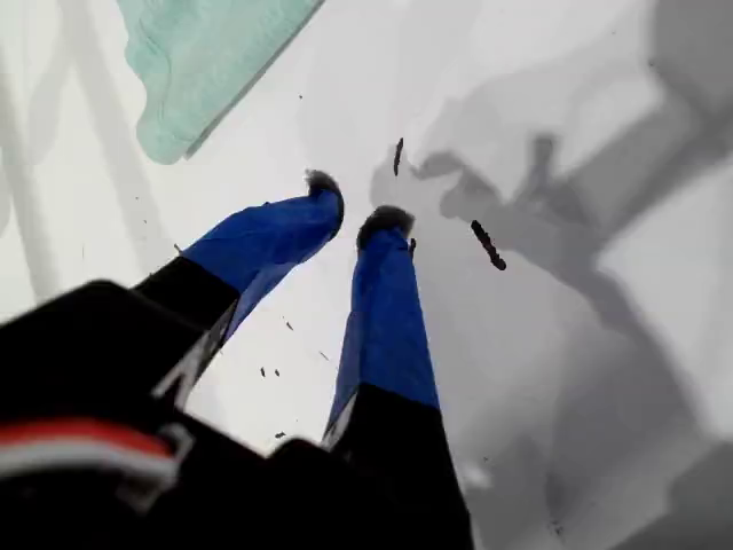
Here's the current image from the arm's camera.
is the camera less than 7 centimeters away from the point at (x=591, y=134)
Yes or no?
No.
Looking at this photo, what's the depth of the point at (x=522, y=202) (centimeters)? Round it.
16 centimeters.
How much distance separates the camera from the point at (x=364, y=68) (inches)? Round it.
8 inches.
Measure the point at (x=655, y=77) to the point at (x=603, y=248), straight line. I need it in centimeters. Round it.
4 centimeters.
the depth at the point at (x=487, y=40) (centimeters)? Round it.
16 centimeters.
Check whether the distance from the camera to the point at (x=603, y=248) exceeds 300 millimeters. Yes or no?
No.
